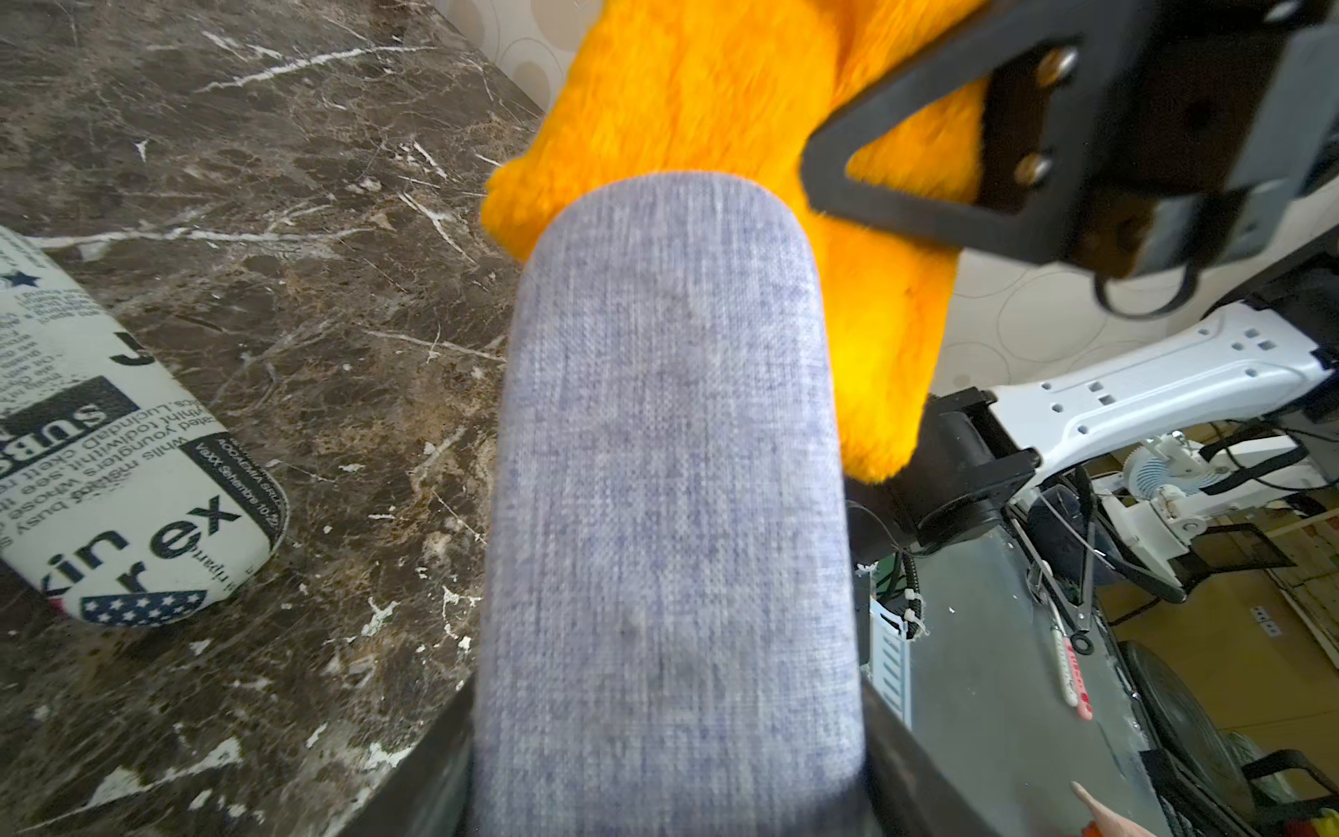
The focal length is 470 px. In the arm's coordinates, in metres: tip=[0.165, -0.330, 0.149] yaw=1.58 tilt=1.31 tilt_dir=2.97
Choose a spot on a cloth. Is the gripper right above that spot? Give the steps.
Cloth: pixel (667, 710)
Where the gripper would land: (664, 682)
Offset right in the image ≈ -0.016 m
Offset up in the image ≈ -0.012 m
Image right, in the arm's axes = (cos(yaw), sin(yaw)) = (cos(1.58), sin(1.58)) = (-0.009, 1.000)
Image up, in the arm's axes = (-sin(yaw), cos(yaw)) = (-1.000, -0.009)
Move = offset right · image right + offset up · image up = -0.016 · (-0.009, 1.000) + (-0.012) · (-1.000, -0.009) = (0.012, -0.016) m
New position = tip + move = (0.165, -0.330) + (0.012, -0.016) = (0.177, -0.346) m
Length of the move = √(0.012² + (-0.016)²) = 0.02000 m
Lined up (within 0.02 m)? 0.02000 ≥ 0.02, so no
